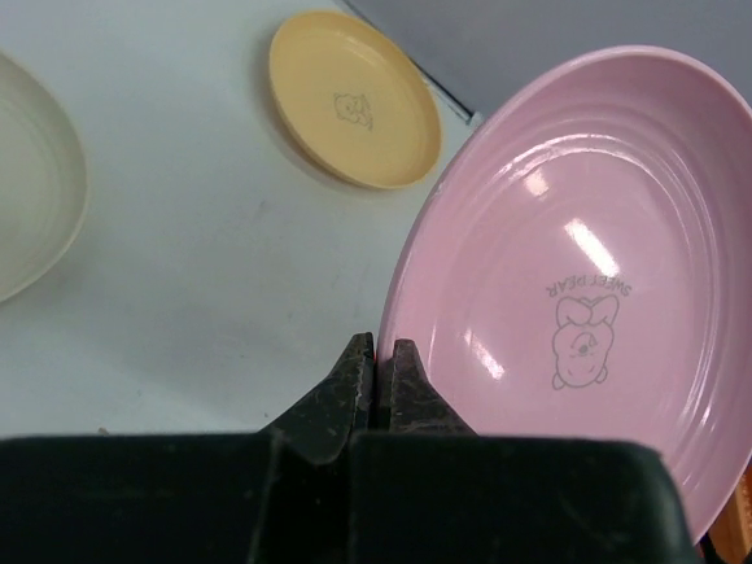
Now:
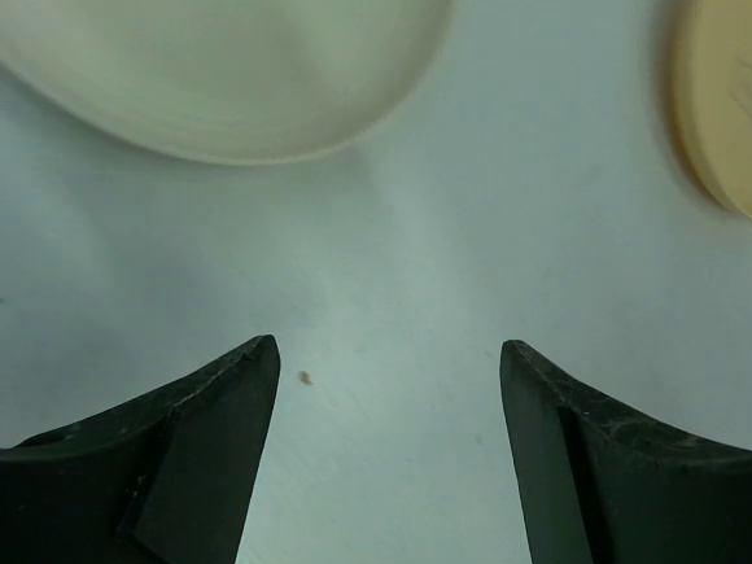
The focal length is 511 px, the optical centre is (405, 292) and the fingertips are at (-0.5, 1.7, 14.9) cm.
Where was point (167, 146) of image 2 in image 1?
out of view
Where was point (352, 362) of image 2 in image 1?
[136, 405]
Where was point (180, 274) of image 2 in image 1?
out of view
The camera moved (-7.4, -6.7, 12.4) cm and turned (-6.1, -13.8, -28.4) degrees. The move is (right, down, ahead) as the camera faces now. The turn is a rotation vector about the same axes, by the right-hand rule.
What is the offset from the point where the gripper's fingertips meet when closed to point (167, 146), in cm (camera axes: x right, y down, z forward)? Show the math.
Match in image 1: out of view, so can't triangulate
Depth by eye ≈ 18.7 cm
Right of the camera = (x - centre x) × depth / focal length = (167 - 405) × 18.7 / 511 = -8.7 cm
Down from the camera = (y - centre y) × depth / focal length = (146 - 292) × 18.7 / 511 = -5.3 cm
Offset = (right, down, depth) - fingertips = (-8.7, -5.3, 18.7) - (-0.5, 1.7, 14.9) = (-8.2, -7.0, 3.8) cm
Is that point where the fingertips would close? no
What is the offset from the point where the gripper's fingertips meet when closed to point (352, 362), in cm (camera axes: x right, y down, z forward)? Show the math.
Match in image 1: (136, 405)
Lens distortion: small
With the camera's turn undone = (136, 405) rotated by (6.1, 13.8, 28.4) degrees = (269, 244)
Parallax in y = 244 - 362 = -118 px
Pixels from centre = 244 - 292 = -48 px
Depth = (focal length × move down - pixels from centre × move ahead) / parallax = (511 × (-6.7) - (-48) × 12.4) / (-118) = (-3423.7 - (-595.2)) / (-118) = -2828.5 / (-118) = 24.0 cm
Right of the camera = (x - centre x) × depth / focal length = (352 - 405) × 24.0 / 511 = -2.5 cm
Down from the camera = (y - centre y) × depth / focal length = (362 - 292) × 24.0 / 511 = 3.3 cm
Offset = (right, down, depth) - fingertips = (-2.5, 3.3, 24.0) - (-0.5, 1.7, 14.9) = (-2.0, 1.6, 9.1) cm
Is that point where the fingertips would close? no
